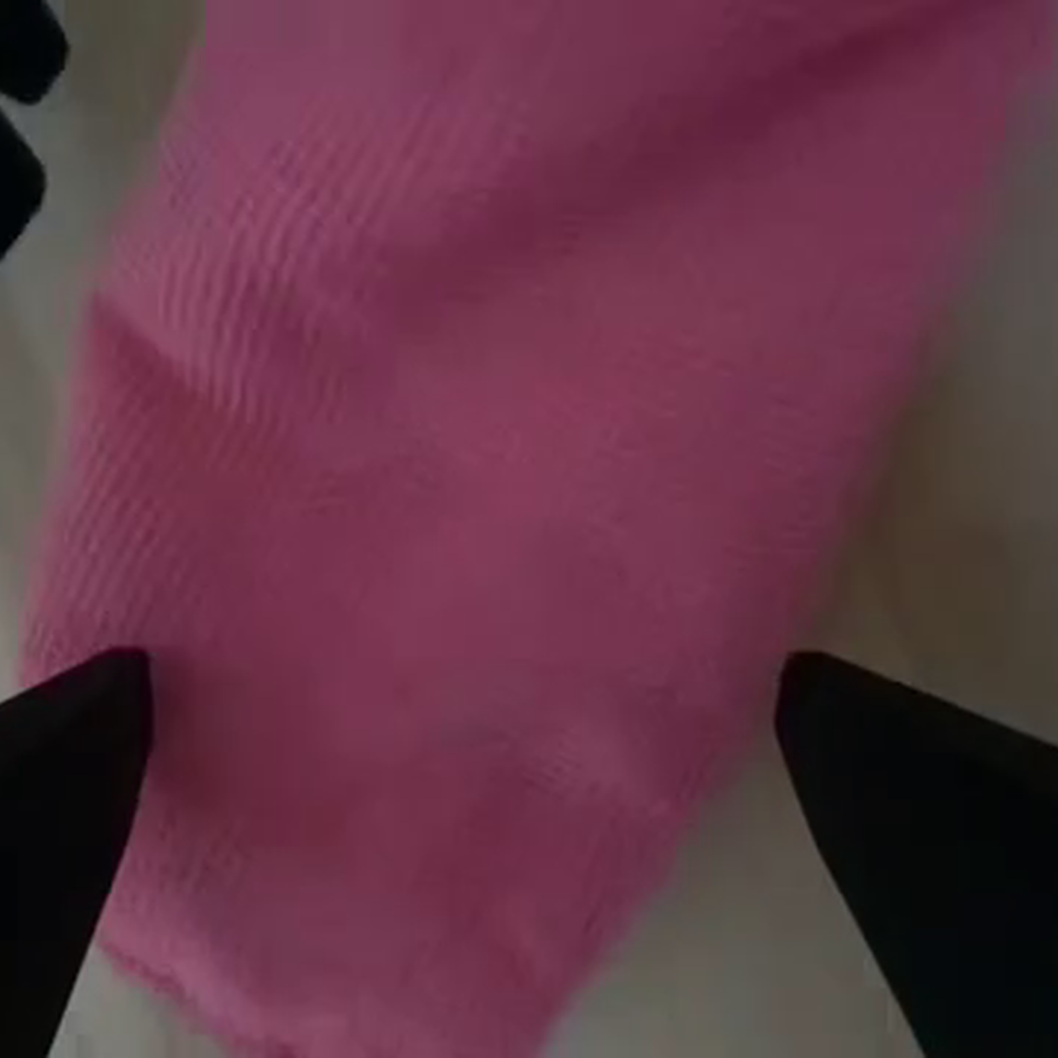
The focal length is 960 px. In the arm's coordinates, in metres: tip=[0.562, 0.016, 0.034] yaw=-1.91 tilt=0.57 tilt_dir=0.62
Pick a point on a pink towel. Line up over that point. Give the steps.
Pink towel: at (533, 265)
Where the gripper would land: (537, 680)
Error right in the picture ≈ 0.002 m
Error up in the picture ≈ 0.053 m
Picture right, in the arm's axes = (cos(yaw), sin(yaw)) = (cos(-1.91), sin(-1.91)) = (-0.333, -0.943)
Picture up, in the arm's axes = (-sin(yaw), cos(yaw)) = (0.943, -0.333)
Move = error right · picture right + error up · picture up = 0.002 · (-0.333, -0.943) + 0.053 · (0.943, -0.333) = (0.049, -0.020) m
Goal = tip + move = (0.562, 0.016) + (0.049, -0.020) = (0.611, -0.004) m
Distance to move = √(0.049² + (-0.020)²) = 0.053 m
Lined up before the move (within 0.02 m)? 0.053 ≥ 0.02, so no
